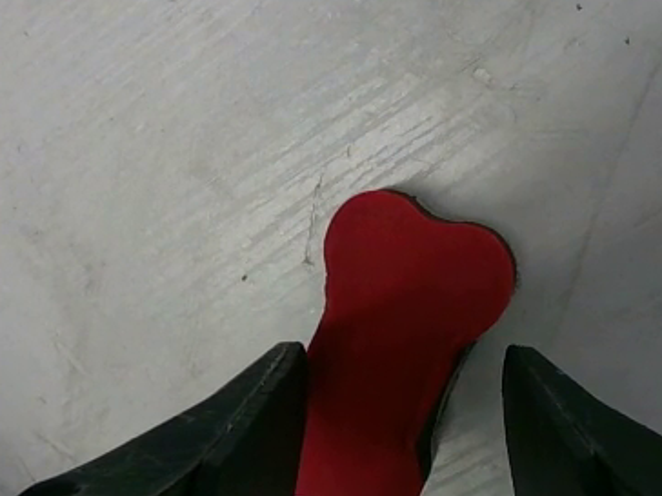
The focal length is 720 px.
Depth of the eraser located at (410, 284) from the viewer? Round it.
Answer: 15 cm
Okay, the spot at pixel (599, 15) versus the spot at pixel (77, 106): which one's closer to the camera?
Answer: the spot at pixel (599, 15)
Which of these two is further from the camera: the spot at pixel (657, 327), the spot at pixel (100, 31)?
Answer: the spot at pixel (100, 31)
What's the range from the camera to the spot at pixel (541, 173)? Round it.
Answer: 15 cm
